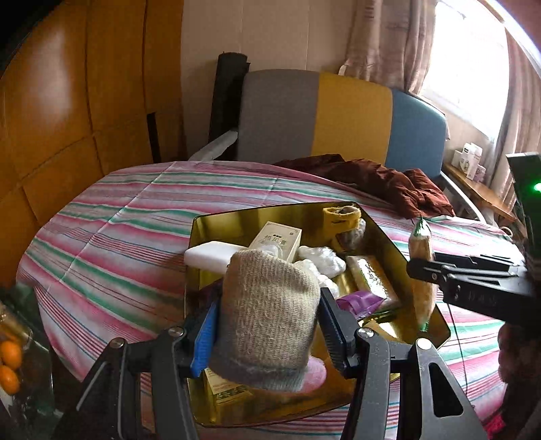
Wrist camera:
Of the gold tray at (210, 230) and point (277, 266), which sits deeper in the scene?
Answer:
The gold tray at (210, 230).
What's the depth to point (359, 403) in inches?
Answer:
1.6 in.
Tell me whether point (428, 240) is closer to the camera than point (108, 208). Write 1 for yes and 0 for no.
Answer:
1
Quick one: point (239, 265) or point (238, 182), which is farther out from the camera?
Answer:
Point (238, 182).
How far off is point (214, 207) from whoever took this picture in inches?
Answer:
15.9 in.
how far away is point (359, 403) from the gold tray at (210, 230)
Report lengths in inches.
Answer:
12.0 in.
